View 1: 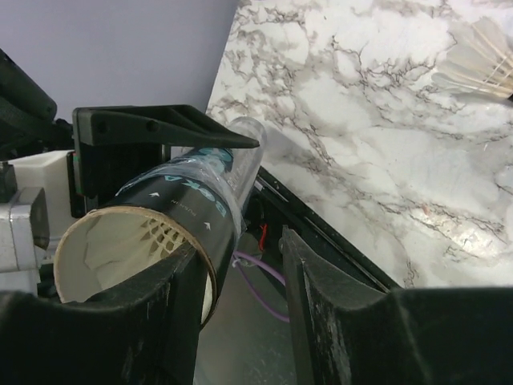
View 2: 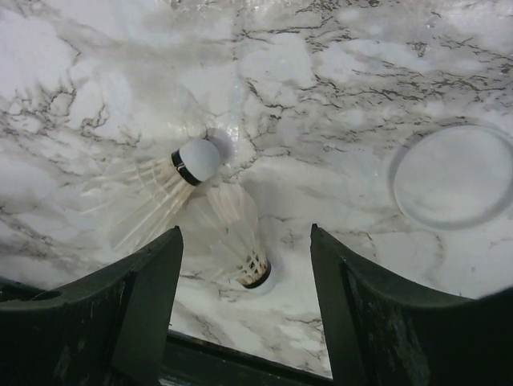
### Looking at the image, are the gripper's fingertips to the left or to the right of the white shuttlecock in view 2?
right

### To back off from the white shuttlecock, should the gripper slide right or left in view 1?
left

